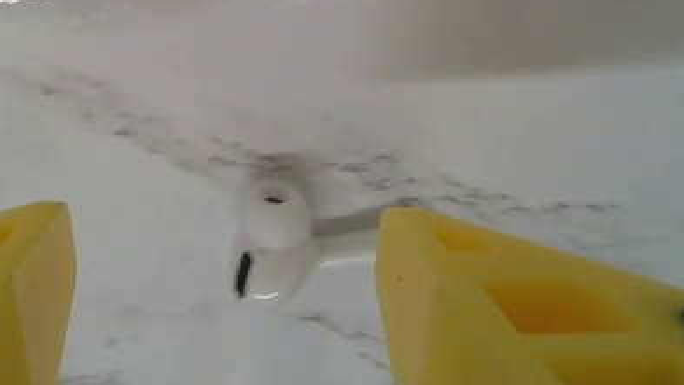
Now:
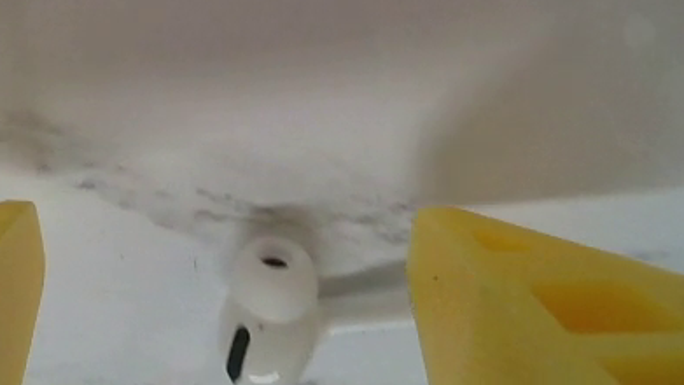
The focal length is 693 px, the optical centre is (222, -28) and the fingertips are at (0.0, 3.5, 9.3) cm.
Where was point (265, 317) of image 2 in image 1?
[265, 244]
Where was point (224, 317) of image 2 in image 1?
[231, 243]
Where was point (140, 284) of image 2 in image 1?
[166, 219]
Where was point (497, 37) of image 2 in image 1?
[447, 10]
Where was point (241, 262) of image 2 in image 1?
[248, 200]
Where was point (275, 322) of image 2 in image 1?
[274, 248]
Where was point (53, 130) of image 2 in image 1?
[95, 85]
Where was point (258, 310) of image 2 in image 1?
[260, 238]
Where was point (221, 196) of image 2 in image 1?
[231, 145]
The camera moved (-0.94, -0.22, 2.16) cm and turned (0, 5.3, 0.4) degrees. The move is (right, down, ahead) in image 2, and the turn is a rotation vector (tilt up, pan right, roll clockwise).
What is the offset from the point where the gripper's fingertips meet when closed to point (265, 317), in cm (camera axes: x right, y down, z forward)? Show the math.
Same point in image 1: (265, 244)
Lens distortion: small
With the camera's turn undone = (265, 244) rotated by (0, -5.3, -0.4) degrees = (203, 243)
Disparity in y = 243 - 317 = -74 px
Pixels from centre = 243 - (-28) = 271 px
Depth = (focal length * move down - pixels from centre * move ahead) / disparity = (693 * (-0.22) - 271 * 2.16) / (-74) = (-152.46 - 585.36) / (-74) = -737.82 / (-74) = 10.0 cm
Right of the camera = (x - centre x) * depth / focal length = (265 - 222) * 10.0 / 693 = 0.6 cm
Down from the camera = (y - centre y) * depth / focal length = (317 - (-28)) * 10.0 / 693 = 5.0 cm
Offset = (right, down, depth) - fingertips = (0.6, 5.0, 10.0) - (0.0, 3.5, 9.3) = (0.6, 1.5, 0.7) cm
Would closing now pinch that exact spot? maybe
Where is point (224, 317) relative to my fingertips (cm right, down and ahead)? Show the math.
Same point in image 1: (231, 243)
Lens distortion: small
With the camera's turn undone = (231, 243) rotated by (0, -5.3, -0.4) degrees = (169, 244)
Disparity in y = 244 - 317 = -73 px
Pixels from centre = 244 - (-28) = 272 px
Depth = (focal length * move down - pixels from centre * move ahead) / disparity = (693 * (-0.22) - 272 * 2.16) / (-73) = (-152.46 - 587.52) / (-73) = -739.98 / (-73) = 10.1 cm
Right of the camera = (x - centre x) * depth / focal length = (224 - 222) * 10.1 / 693 = 0.0 cm
Down from the camera = (y - centre y) * depth / focal length = (317 - (-28)) * 10.1 / 693 = 5.0 cm
Offset = (right, down, depth) - fingertips = (0.0, 5.0, 10.1) - (0.0, 3.5, 9.3) = (0.0, 1.5, 0.8) cm
Would closing now pinch that exact spot? maybe
